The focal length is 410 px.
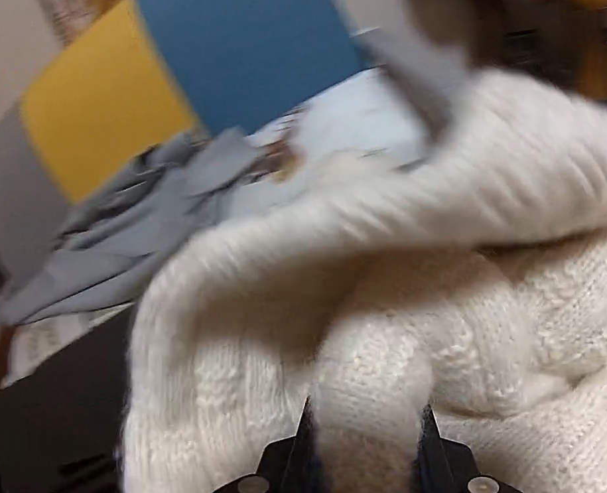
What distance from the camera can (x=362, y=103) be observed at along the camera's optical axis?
715mm

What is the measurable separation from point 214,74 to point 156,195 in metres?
0.292

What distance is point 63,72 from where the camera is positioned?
0.834 metres

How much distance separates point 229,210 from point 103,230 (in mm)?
370

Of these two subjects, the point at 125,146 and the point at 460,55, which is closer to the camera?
the point at 125,146

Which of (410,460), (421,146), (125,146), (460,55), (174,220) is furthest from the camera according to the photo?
(460,55)

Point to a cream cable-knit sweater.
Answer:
[531, 340]

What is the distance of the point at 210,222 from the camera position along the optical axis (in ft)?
2.221

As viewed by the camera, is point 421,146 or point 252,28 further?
point 252,28

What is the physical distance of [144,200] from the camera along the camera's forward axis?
852 millimetres

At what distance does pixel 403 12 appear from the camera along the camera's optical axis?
101.5 cm

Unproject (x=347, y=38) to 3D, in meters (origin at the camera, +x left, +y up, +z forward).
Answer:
(-0.079, 0.455, 0.804)

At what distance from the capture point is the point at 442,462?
0.078 metres

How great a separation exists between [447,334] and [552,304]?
0.131 ft

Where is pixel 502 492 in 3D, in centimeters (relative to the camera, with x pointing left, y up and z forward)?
(-3.8, -4.8, 6.2)

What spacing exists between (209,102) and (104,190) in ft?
1.052

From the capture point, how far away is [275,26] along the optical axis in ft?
2.610

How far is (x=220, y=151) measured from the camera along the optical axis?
0.803 metres
